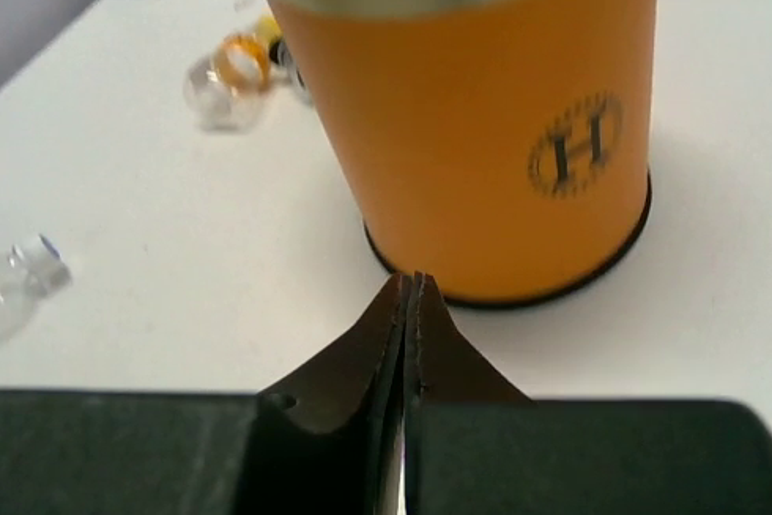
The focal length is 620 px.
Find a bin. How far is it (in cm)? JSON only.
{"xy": [470, 103], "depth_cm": 29.9}
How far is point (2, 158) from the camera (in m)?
0.689
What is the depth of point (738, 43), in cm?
56.3
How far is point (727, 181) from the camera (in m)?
0.471
